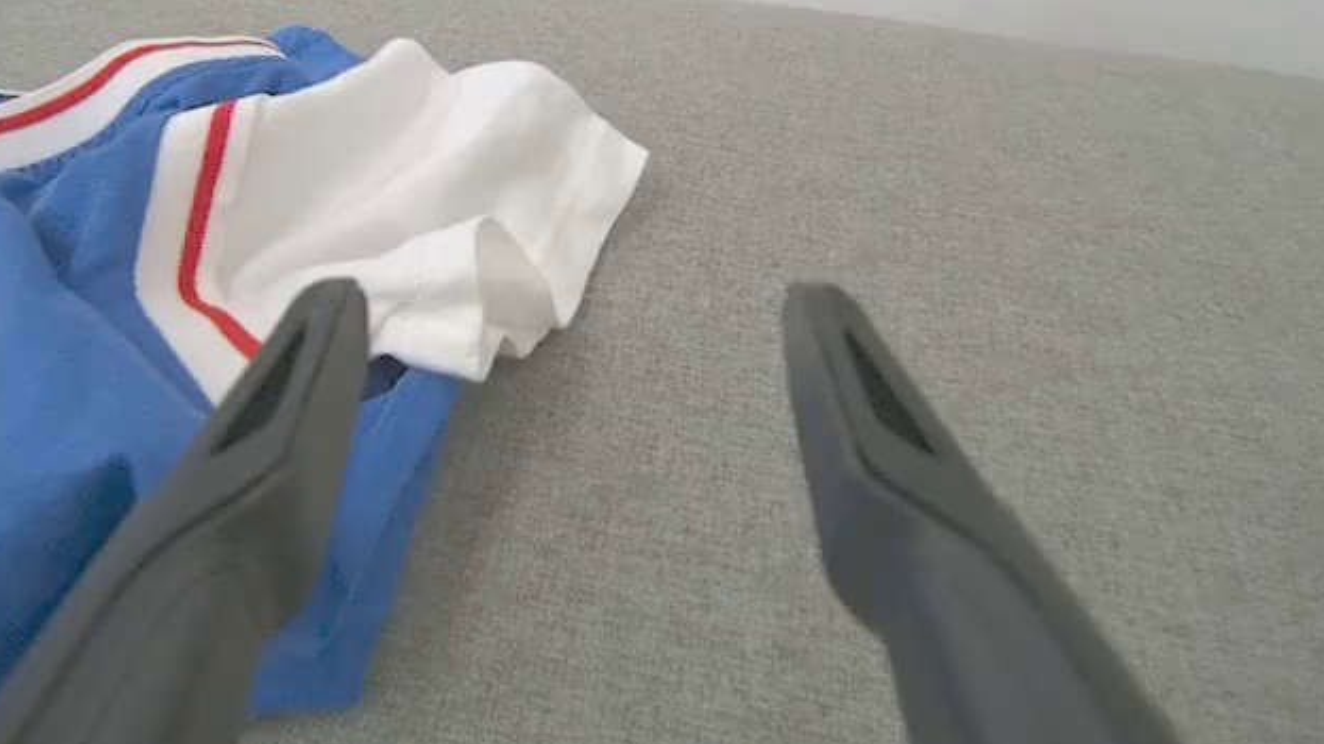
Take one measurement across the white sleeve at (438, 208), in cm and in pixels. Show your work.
True size: about 12.8 cm
Edges: (145, 230), (630, 195)
Apparent size = sqrt((630 - 145)^2 + (230 - 195)^2) = 486 px
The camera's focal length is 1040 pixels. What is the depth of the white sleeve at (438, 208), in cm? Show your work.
Distance from the camera = focal length * true size / apparent size = 1040 * 12.8 / 486 = 27.4 cm
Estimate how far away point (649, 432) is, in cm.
23.8
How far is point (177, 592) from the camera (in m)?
0.071
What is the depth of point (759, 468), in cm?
23.3
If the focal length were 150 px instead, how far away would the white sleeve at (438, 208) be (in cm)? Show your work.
Distance from the camera = focal length * true size / apparent size = 150 * 12.8 / 486 = 4.0 cm
